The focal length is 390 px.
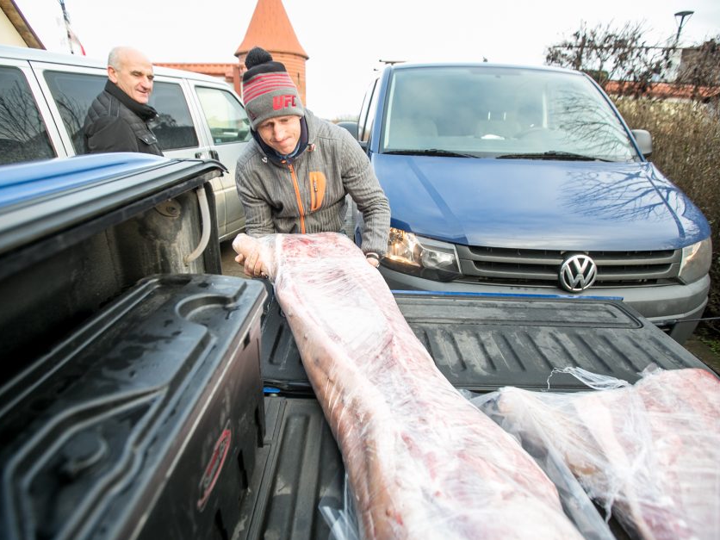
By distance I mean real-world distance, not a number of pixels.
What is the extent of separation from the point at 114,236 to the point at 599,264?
227 cm

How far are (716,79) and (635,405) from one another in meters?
5.56

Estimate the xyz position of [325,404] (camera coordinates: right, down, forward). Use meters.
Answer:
(-0.10, 0.40, 1.17)

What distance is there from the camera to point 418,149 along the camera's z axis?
283 centimetres

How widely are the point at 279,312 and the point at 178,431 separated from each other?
3.72 ft

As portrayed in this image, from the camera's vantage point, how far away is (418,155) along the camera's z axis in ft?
9.09

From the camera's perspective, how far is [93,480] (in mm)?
516

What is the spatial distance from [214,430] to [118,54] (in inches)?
117

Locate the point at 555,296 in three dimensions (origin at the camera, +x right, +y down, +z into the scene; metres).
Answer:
(0.96, 0.13, 1.94)

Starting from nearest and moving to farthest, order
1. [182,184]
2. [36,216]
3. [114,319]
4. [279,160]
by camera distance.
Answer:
[36,216] → [114,319] → [182,184] → [279,160]

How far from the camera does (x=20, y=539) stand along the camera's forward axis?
1.40 ft

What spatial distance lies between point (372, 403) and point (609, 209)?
6.62 feet

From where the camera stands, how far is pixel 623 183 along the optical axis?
2513 millimetres

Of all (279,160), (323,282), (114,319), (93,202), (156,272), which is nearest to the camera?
(93,202)

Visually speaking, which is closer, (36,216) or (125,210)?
(36,216)

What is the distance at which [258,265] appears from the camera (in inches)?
65.6

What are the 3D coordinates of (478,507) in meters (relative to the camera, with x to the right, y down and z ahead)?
(0.22, 0.45, 0.75)

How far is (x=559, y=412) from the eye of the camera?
3.64 feet

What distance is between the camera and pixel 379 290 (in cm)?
150

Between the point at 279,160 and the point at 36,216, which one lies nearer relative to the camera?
the point at 36,216

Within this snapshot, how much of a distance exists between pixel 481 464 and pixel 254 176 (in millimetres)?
1770

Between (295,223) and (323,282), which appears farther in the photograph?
(295,223)

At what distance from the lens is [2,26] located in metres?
10.2
